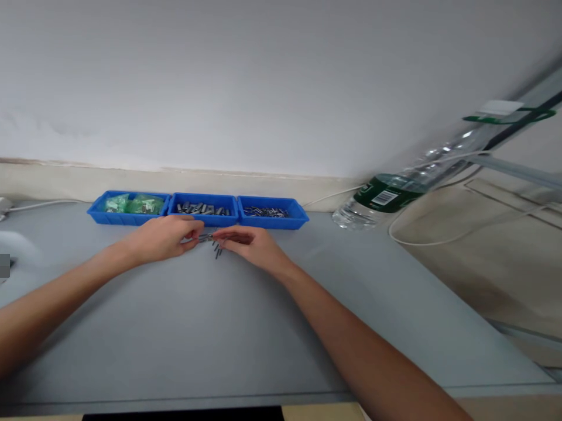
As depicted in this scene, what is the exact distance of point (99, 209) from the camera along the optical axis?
0.28 metres

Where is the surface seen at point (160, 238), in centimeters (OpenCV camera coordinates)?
(-14.9, 4.9, 20.3)

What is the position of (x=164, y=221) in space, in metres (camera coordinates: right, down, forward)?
(-0.161, 0.021, 0.229)

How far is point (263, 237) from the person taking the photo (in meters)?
0.30

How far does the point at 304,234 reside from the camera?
1.636 ft

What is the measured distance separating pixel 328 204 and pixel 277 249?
0.29 m

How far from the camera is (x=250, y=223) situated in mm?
425

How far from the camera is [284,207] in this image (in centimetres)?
50.3

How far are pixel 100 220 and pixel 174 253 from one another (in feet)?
0.71

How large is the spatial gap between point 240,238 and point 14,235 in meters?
0.52

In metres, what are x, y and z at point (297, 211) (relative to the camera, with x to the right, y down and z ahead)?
(0.034, 0.004, 0.477)

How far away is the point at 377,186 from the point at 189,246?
39.3cm

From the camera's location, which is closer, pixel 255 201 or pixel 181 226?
pixel 181 226

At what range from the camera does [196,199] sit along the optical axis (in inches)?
15.68

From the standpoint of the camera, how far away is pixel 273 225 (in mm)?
440

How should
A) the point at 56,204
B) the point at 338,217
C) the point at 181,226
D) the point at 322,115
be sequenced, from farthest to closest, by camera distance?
1. the point at 322,115
2. the point at 338,217
3. the point at 56,204
4. the point at 181,226

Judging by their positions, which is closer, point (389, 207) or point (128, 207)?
point (128, 207)

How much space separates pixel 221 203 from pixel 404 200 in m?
0.35

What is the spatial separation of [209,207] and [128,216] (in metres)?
0.18

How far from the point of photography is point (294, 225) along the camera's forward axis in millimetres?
449

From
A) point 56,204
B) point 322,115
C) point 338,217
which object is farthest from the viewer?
point 322,115

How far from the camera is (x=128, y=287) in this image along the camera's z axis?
0.22 meters

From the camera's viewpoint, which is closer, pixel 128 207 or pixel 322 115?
pixel 128 207
